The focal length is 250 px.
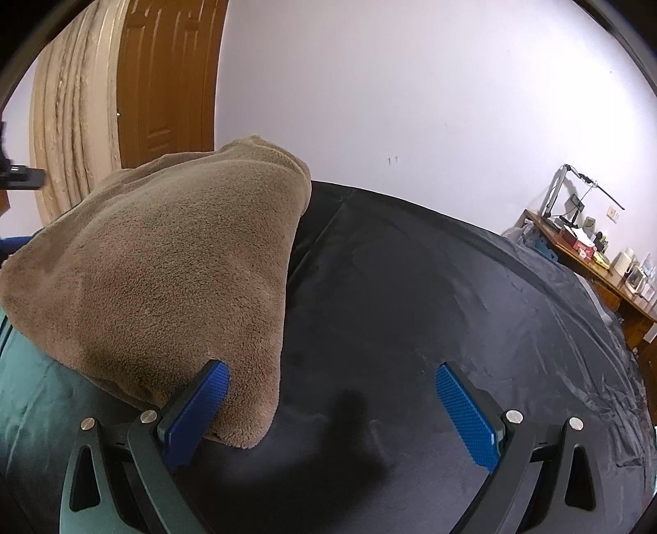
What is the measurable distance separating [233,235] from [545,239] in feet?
5.376

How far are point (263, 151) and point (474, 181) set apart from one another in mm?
1563

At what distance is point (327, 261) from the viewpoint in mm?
250

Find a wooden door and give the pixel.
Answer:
[164,82]

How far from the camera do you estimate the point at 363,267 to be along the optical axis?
0.253 meters

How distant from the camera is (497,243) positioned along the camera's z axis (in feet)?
1.172

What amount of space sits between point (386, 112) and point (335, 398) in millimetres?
1526

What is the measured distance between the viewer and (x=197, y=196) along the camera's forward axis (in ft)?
0.492

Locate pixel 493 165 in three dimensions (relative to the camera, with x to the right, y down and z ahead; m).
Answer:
(1.005, -0.757, 1.198)

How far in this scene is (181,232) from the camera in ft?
0.430

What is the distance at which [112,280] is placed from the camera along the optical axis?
103mm

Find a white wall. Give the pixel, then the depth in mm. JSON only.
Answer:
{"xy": [411, 103], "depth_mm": 1108}

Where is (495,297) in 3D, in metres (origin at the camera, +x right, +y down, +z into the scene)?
(0.194, 0.011, 0.253)

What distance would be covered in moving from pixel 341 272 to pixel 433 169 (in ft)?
4.738

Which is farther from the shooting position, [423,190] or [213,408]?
[423,190]

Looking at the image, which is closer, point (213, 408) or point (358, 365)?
point (213, 408)

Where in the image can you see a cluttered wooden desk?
(592, 266)

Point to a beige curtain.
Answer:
[70, 115]

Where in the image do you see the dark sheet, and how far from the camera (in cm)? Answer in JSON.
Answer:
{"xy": [452, 308], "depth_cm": 22.9}

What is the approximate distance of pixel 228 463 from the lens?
10.9 cm

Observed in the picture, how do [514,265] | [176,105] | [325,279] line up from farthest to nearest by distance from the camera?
[176,105] > [514,265] > [325,279]

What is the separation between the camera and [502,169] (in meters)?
1.190
